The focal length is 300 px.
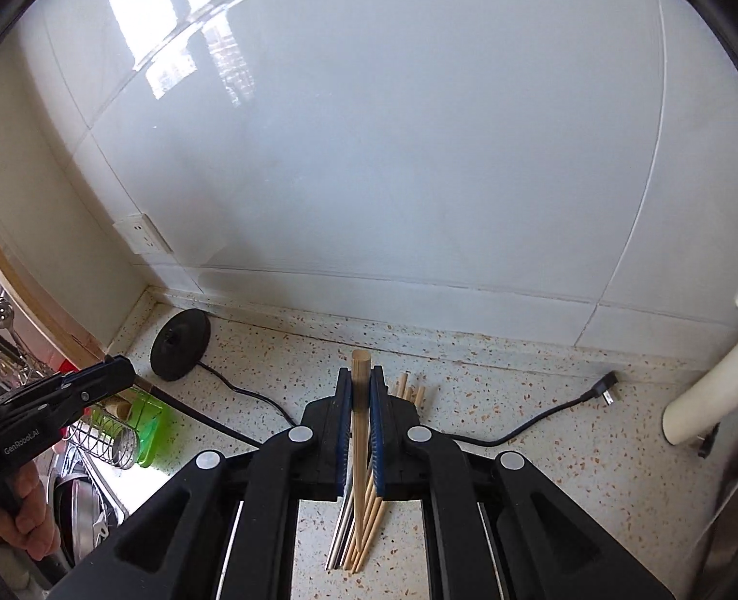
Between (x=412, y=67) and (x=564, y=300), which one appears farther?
(x=564, y=300)

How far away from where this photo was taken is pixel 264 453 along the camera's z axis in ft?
0.217

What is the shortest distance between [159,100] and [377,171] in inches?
8.84

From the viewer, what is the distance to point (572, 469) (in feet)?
0.732

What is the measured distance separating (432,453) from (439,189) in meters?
0.181

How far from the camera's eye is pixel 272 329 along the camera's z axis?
17.82 inches

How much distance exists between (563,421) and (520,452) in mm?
61

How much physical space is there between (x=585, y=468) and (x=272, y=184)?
426 mm

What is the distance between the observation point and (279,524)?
4.5 cm

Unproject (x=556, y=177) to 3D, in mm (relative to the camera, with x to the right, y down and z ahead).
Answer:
(126, -82, 160)

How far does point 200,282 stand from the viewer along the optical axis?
45.1 cm

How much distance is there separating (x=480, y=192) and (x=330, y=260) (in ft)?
0.546

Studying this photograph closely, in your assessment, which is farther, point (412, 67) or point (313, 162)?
point (313, 162)

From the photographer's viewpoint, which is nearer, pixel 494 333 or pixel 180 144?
pixel 180 144

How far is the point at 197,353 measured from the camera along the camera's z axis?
1.456 feet

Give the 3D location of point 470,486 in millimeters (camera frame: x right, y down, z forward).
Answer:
(24, 43, 57)

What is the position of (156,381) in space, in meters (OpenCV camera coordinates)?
(-0.398, 0.150, 0.441)

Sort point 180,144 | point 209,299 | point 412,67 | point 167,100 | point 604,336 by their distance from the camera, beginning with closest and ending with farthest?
point 412,67
point 167,100
point 180,144
point 604,336
point 209,299

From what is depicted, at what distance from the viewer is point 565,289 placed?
0.227 m

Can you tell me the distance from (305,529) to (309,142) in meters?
0.374

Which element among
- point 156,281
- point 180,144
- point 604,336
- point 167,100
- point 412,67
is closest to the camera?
point 412,67

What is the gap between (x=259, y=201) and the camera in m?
0.263

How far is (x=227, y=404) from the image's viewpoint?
378 mm
